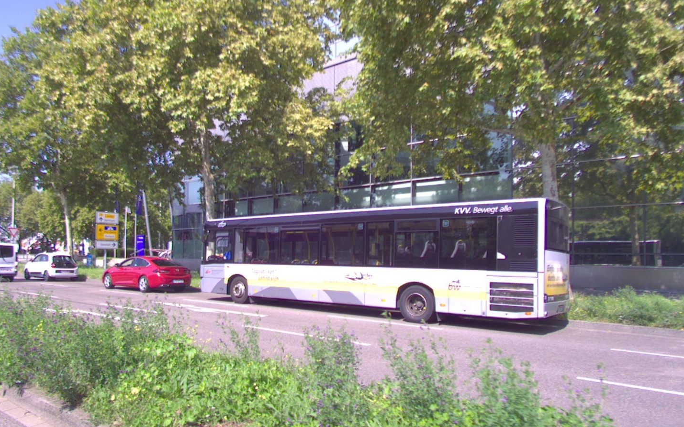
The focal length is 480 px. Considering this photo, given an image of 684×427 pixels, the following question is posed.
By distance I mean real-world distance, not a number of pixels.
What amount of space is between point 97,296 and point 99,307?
4762 mm

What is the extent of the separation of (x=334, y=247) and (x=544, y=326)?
5591mm

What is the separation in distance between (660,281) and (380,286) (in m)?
14.3

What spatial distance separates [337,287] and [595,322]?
594cm

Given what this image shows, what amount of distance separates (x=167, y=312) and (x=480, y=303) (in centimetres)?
746

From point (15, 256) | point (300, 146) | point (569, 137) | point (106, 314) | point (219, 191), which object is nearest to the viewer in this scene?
point (106, 314)

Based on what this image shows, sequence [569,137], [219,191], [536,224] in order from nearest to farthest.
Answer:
[536,224], [569,137], [219,191]

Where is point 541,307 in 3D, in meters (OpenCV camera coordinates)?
(3.82, 1.77, 9.55)

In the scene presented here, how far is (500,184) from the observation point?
121 ft

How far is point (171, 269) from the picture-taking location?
1786cm

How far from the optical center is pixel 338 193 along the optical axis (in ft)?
77.1

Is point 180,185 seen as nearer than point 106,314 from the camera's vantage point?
No

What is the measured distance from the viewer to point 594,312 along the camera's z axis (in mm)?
11679

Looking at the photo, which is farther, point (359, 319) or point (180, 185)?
point (180, 185)

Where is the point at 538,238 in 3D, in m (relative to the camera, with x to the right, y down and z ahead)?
(3.79, 0.49, 9.68)

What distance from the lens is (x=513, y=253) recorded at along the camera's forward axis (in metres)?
9.92

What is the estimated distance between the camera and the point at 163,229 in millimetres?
74020

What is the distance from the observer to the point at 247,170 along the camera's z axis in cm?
1964

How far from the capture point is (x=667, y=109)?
1332cm

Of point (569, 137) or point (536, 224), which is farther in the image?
point (569, 137)

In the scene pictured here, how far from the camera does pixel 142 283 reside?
17902 mm

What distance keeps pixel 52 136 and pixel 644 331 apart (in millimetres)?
31685

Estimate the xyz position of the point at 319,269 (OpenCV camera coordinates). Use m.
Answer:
(-0.61, 1.45, 12.70)
